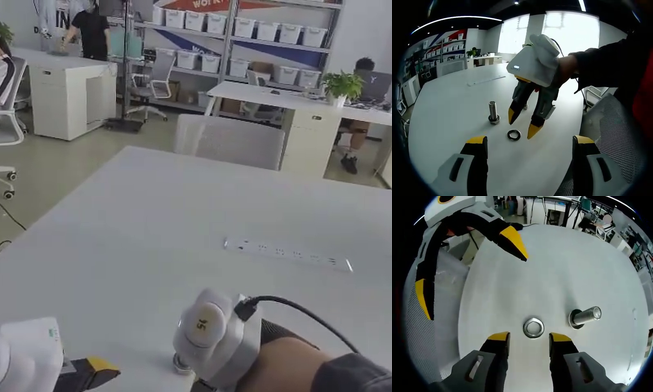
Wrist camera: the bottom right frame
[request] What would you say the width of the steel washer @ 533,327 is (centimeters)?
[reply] 3.4 cm
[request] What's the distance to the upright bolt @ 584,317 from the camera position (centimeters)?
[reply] 9.0 cm
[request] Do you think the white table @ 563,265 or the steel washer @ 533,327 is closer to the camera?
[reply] The steel washer
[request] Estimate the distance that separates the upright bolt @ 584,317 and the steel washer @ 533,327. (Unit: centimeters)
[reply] 8.0 cm
